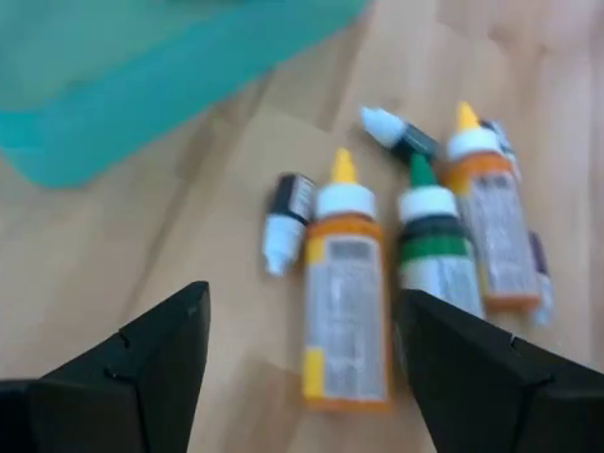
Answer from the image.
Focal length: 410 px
(1) Reading the picture as a north-up map, is the white cap @ (429, 200) further south than the orange-labelled bottle @ (347, 346)?
Solution: no
(2) If the image is covered over from the top downward, is the white cap @ (429, 200) hidden before the orange-labelled bottle @ (347, 346)?
Solution: yes
